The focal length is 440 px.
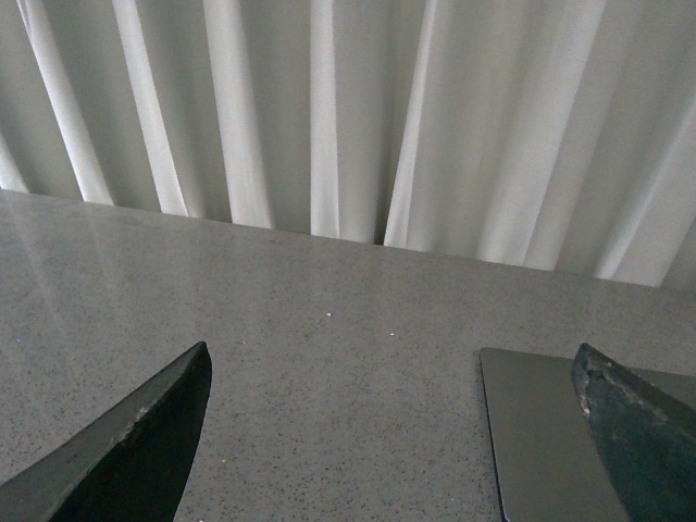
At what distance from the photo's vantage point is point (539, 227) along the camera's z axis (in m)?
0.64

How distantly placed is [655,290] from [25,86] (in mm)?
1059

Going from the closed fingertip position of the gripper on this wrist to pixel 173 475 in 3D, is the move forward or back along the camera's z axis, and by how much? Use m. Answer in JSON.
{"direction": "back", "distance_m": 0.020}

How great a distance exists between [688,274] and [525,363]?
0.38 meters

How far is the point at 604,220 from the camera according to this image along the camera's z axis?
0.66 metres

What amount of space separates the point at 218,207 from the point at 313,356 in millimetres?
411

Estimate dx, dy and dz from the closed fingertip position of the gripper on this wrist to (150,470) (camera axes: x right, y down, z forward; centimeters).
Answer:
(-4.3, 1.4, -2.7)

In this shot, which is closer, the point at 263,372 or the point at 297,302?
the point at 263,372

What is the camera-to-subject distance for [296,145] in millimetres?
680

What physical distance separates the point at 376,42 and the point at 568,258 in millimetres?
437

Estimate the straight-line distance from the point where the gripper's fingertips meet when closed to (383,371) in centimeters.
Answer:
38.7

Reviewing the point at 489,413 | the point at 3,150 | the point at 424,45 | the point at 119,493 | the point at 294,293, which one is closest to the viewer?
the point at 119,493

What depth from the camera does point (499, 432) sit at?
40.8cm

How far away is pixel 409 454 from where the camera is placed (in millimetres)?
389

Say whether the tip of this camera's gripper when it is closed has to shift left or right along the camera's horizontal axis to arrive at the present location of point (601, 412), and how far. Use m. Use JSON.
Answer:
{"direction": "right", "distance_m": 0.044}

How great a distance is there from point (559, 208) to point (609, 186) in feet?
0.27

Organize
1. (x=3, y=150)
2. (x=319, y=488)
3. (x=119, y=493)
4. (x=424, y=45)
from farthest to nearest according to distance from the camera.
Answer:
(x=3, y=150), (x=424, y=45), (x=319, y=488), (x=119, y=493)

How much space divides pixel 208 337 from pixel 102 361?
11.3 centimetres

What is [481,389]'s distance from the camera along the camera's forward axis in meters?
0.46

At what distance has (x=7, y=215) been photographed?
0.76 metres

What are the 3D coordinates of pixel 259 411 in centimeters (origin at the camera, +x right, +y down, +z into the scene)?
(-8.6, 14.0, 42.2)

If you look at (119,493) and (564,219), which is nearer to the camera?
(119,493)

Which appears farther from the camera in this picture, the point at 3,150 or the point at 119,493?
the point at 3,150

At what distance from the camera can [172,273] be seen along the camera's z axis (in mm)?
625

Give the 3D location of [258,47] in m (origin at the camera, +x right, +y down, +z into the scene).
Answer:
(-0.124, -0.304, 0.594)

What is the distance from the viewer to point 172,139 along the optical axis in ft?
2.26

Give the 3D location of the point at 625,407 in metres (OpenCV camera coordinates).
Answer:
(0.053, 0.027, 0.083)
